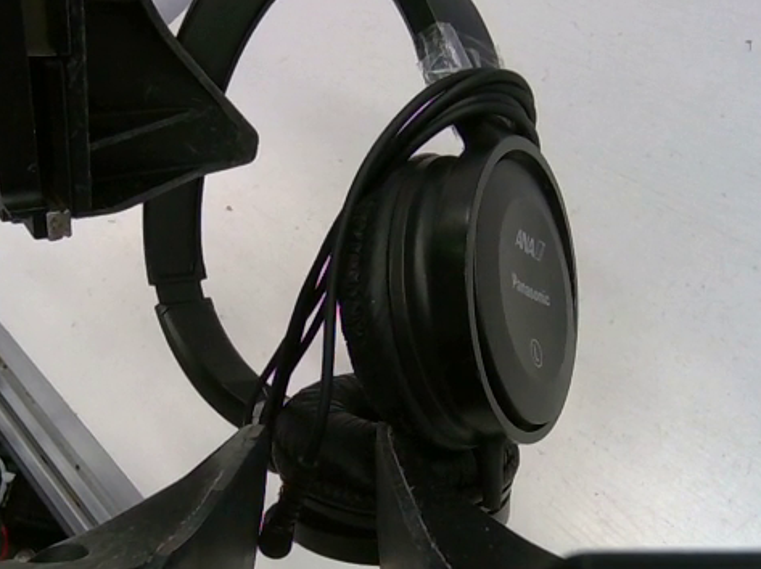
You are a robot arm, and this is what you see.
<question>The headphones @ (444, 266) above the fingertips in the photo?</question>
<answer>yes</answer>
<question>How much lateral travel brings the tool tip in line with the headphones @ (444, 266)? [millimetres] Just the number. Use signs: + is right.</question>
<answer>26</answer>
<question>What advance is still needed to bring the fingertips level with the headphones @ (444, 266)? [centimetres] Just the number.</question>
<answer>1.7</answer>
